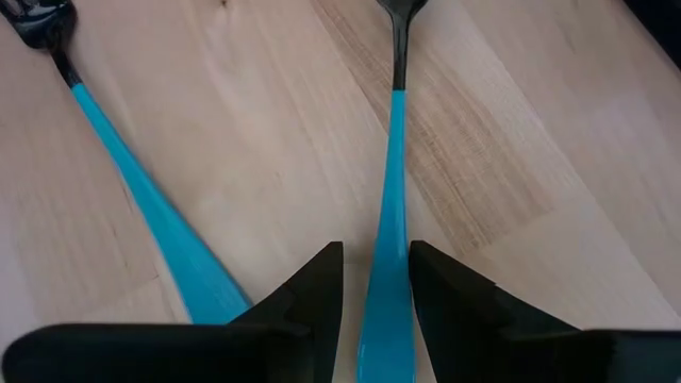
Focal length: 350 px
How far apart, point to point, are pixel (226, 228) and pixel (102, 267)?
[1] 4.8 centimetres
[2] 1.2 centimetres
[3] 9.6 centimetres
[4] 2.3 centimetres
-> 1
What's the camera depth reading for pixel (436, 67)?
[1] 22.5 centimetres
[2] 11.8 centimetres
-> 2
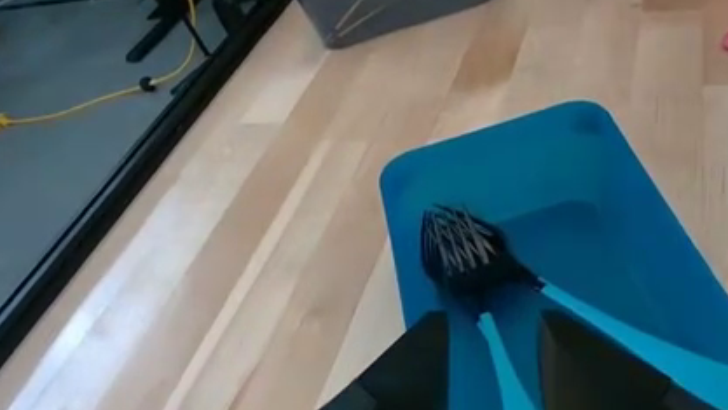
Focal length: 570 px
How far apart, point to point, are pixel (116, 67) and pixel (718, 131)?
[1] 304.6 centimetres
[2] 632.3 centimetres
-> 1
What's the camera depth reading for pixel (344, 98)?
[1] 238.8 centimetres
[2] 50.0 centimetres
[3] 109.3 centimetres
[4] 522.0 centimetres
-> 2
